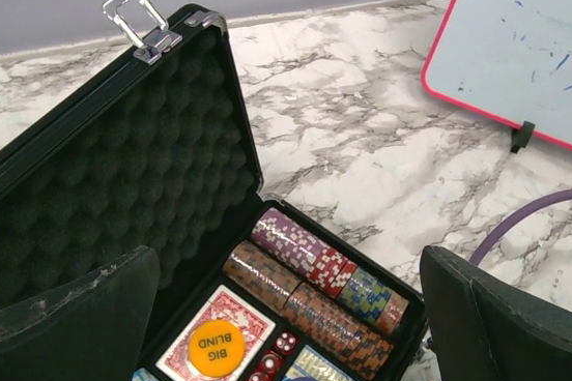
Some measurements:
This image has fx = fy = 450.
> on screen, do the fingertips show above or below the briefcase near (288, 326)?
Above
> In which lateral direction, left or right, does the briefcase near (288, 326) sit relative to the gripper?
Left
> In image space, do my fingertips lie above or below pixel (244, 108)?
Below
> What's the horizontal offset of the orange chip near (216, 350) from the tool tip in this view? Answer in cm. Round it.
8 centimetres left
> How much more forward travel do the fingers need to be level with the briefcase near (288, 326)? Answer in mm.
96 millimetres
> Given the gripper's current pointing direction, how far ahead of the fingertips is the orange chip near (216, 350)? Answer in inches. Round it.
3 inches
